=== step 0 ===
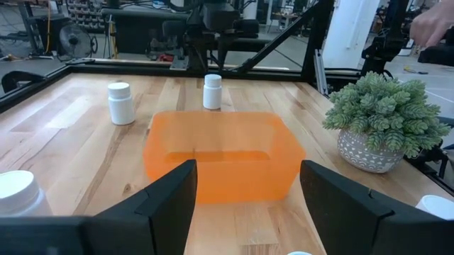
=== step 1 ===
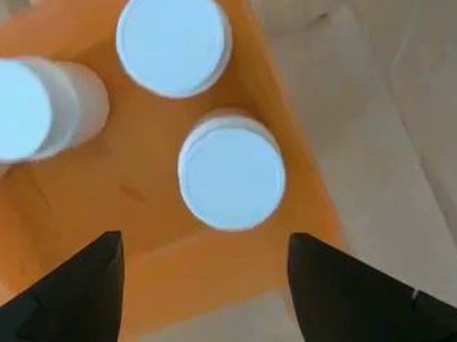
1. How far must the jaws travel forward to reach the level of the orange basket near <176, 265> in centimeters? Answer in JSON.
{"answer_cm": 11.2}
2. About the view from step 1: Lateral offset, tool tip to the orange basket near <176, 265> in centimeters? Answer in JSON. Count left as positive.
{"left_cm": 0.5}
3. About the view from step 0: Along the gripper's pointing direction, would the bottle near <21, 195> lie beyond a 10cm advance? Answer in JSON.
{"answer": false}
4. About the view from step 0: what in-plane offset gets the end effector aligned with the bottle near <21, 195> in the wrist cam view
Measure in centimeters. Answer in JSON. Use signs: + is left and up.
{"left_cm": 18.7, "up_cm": -6.3}
